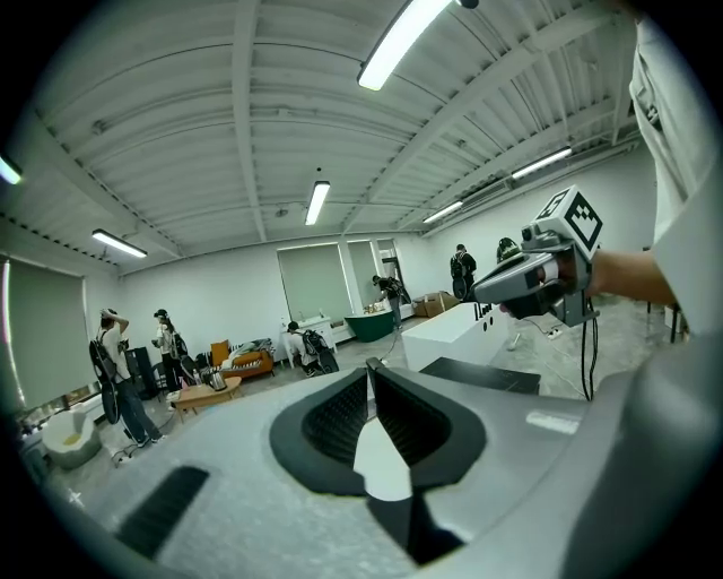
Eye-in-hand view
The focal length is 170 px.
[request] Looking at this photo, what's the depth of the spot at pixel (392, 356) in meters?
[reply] Approximately 2.77 meters.
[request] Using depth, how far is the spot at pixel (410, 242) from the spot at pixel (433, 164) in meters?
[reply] Around 3.14 meters, point to point.
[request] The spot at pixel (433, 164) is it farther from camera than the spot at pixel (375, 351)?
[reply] No.
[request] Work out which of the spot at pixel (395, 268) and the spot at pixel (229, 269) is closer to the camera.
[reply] Closer: the spot at pixel (229, 269)
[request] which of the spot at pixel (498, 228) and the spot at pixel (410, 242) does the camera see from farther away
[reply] The spot at pixel (410, 242) is further away.
